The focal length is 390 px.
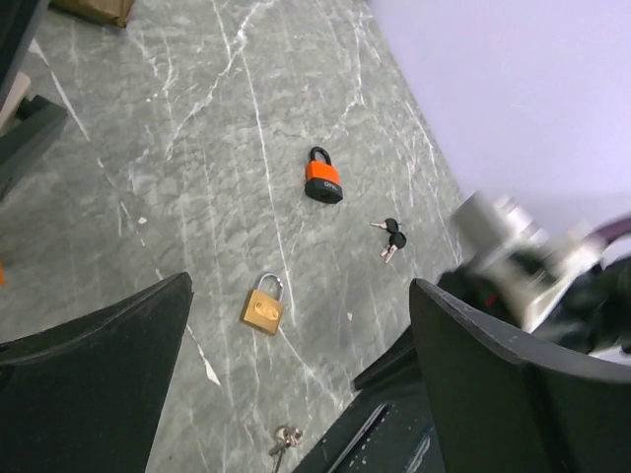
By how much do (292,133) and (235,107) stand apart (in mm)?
79

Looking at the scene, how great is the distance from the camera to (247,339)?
1.154ft

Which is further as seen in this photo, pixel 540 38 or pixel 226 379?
pixel 540 38

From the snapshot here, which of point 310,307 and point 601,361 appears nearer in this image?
point 601,361

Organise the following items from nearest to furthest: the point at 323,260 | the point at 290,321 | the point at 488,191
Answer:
the point at 290,321 → the point at 323,260 → the point at 488,191

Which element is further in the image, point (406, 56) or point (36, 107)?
point (406, 56)

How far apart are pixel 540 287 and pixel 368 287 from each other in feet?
0.923

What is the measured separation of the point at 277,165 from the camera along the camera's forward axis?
0.444 meters

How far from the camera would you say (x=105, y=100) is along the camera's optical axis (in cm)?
33.2

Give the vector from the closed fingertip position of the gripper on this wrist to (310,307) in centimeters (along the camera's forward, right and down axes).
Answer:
(26.0, 0.2, 5.5)

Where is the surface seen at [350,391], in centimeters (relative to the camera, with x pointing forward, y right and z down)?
(41.1, 3.9, 16.3)

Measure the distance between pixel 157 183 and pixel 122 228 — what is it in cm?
5.3

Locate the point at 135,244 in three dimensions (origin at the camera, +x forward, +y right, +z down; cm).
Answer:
(31.2, -14.5, 0.5)

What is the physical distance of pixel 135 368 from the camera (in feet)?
0.344

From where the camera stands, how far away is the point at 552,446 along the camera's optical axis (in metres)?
0.063

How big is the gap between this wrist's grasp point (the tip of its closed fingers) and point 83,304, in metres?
0.205

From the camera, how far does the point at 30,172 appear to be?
278 millimetres

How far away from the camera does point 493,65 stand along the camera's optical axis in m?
0.674

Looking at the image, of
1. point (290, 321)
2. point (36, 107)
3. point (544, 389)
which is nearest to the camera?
point (544, 389)

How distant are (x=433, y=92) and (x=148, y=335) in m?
0.768

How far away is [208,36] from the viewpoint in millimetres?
434

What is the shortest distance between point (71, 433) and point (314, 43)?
0.592 metres

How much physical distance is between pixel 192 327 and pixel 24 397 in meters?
0.266

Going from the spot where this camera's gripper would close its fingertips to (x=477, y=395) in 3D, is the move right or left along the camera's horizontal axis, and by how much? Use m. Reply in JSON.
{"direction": "right", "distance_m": 0.042}

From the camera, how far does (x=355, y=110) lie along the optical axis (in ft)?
1.925

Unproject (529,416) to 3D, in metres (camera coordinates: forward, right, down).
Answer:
(0.065, 0.037, 0.030)

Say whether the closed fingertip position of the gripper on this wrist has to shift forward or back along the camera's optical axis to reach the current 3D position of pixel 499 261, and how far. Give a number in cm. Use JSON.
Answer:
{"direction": "forward", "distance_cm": 4.6}
